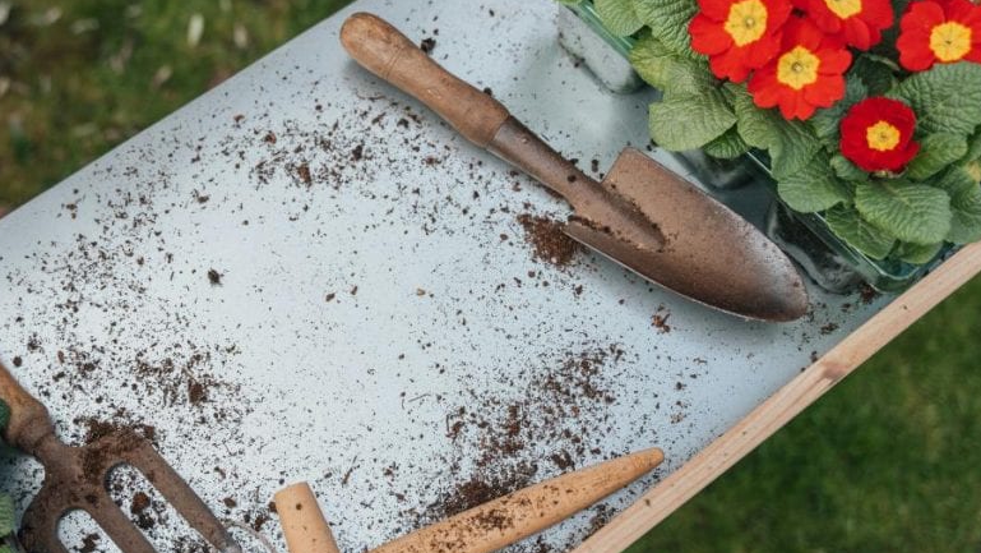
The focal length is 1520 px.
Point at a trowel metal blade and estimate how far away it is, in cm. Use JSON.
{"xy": [698, 244], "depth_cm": 87.0}
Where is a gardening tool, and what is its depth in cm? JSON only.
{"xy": [615, 204], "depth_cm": 88.2}
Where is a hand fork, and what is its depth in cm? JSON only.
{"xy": [59, 460], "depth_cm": 85.6}
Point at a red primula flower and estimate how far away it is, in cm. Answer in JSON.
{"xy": [740, 18], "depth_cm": 76.2}
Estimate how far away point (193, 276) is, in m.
0.905
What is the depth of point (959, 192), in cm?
78.3
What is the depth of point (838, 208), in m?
0.805
